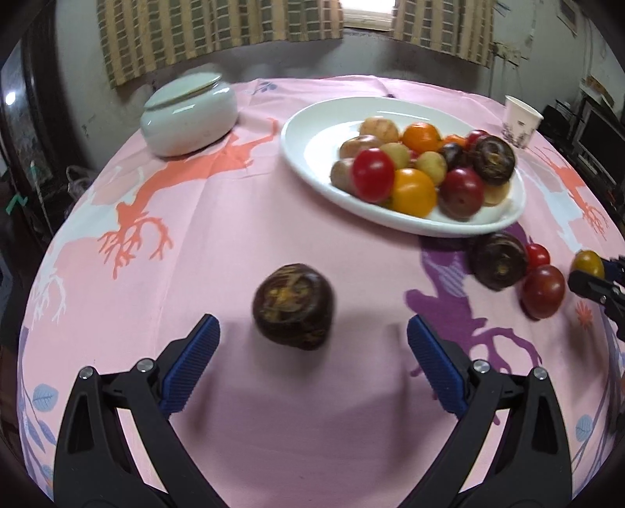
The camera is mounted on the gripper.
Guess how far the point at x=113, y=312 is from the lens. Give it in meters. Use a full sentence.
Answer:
The point at x=113, y=312 has a depth from the camera of 0.127 metres.
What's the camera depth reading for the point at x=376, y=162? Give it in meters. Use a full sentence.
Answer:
The camera is separated from the point at x=376, y=162 by 0.126 metres.
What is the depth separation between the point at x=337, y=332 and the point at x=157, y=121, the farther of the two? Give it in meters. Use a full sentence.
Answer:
The camera's distance to the point at x=157, y=121 is greater than its distance to the point at x=337, y=332 by 0.082 metres.
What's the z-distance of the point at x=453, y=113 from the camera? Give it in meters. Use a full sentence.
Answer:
The distance from the camera to the point at x=453, y=113 is 0.321 metres.
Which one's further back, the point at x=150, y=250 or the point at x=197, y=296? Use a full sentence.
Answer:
Of the point at x=150, y=250 and the point at x=197, y=296, the more distant from the viewpoint is the point at x=150, y=250.
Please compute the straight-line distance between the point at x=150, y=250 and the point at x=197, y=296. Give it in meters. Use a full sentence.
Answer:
The distance from the point at x=150, y=250 to the point at x=197, y=296 is 0.067 metres.
